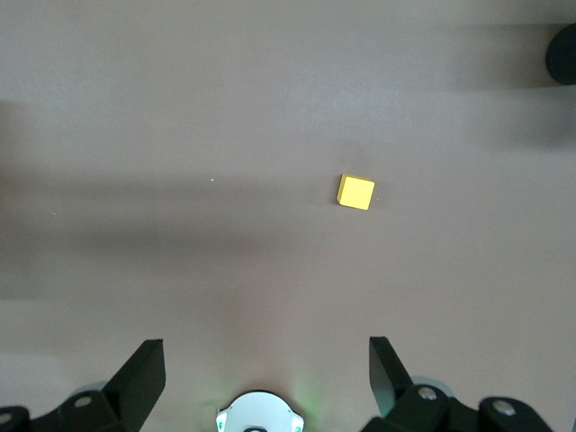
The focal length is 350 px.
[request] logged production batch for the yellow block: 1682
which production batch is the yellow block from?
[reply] The yellow block is from batch 1682.
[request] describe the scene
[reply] A small yellow block sits on a plain grey surface with soft shadows across it. Two black gripper fingers come in from the bottom corners, with a white rounded device between them. A dark rounded object is cut off at the upper right edge.
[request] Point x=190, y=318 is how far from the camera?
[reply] approximately 27.9 in
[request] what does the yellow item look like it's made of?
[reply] Painted wood or plastic, hard to tell which.
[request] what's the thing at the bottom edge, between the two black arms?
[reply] It's a white, rounded device with small greenish lights on its sides, probably part of the gripper.
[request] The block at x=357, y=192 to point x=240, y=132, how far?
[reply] approximately 9.1 in
